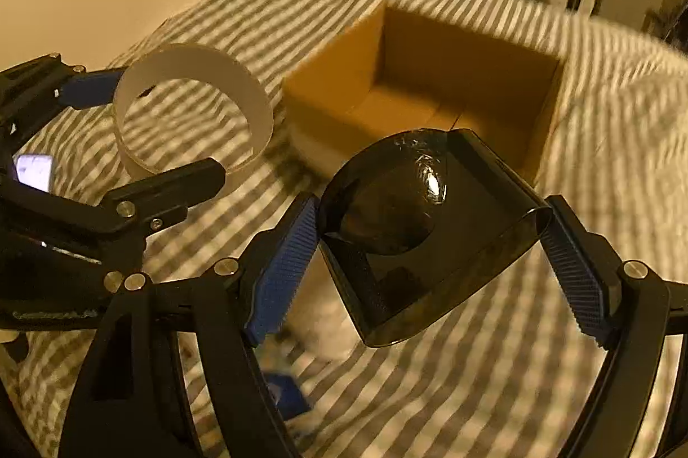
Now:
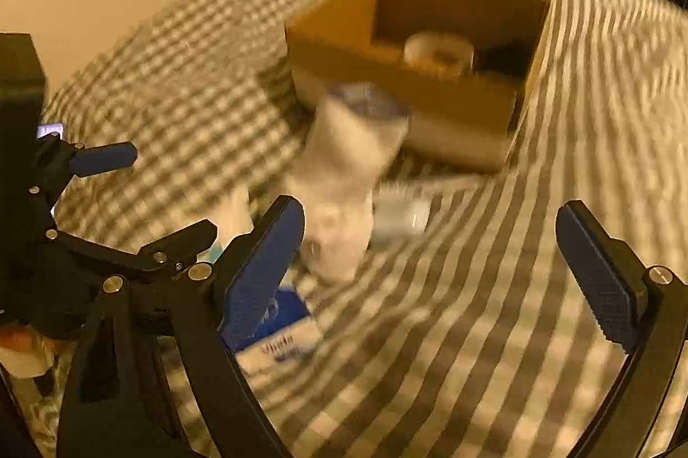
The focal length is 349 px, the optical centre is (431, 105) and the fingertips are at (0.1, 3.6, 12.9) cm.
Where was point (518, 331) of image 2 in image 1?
[504, 435]
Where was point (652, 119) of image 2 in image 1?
[656, 194]
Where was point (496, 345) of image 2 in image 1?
[483, 447]
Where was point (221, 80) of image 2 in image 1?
[212, 131]
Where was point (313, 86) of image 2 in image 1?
[310, 147]
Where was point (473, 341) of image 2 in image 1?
[464, 440]
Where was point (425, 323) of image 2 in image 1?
[419, 417]
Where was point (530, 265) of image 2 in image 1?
[523, 370]
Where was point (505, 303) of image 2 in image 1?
[495, 407]
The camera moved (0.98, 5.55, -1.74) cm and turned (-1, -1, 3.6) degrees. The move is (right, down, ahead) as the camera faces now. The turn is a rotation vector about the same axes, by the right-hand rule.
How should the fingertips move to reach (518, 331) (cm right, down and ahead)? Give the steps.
Match in image 1: (504, 435)
Lens distortion: too large to triangulate
Estimated depth ≈ 12.9 cm
Right of the camera ≈ 3.9 cm
Down from the camera ≈ 10.1 cm
From the fingertips = (right, down, depth) − fingertips = (3.9, 10.1, 12.9) − (0.1, 3.6, 12.9) = (3.8, 6.5, 0.0) cm
Between the fingers? no
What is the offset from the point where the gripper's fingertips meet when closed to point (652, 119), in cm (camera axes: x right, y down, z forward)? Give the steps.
Match in image 1: (656, 194)
Lens distortion: too large to triangulate
Estimated depth ≈ 28.7 cm
Right of the camera ≈ 21.4 cm
Down from the camera ≈ 1.3 cm
From the fingertips = (right, down, depth) − fingertips = (21.4, 1.3, 28.7) − (0.1, 3.6, 12.9) = (21.3, -2.3, 15.8) cm
Between the fingers? no
